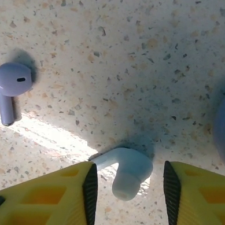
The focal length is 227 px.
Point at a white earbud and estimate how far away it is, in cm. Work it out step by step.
Pixel: (135, 164)
Endpoints: (112, 149), (140, 187)
Span in the image = √((140 - 112)² + (187 - 149)²) = 47 px
Physical span ≈ 2.2 cm
Depth = focal length · physical span / span in the image = 227 · 2.2 / 47 = 10.6 cm
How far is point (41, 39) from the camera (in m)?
0.106
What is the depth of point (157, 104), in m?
0.106
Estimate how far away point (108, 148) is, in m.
0.113
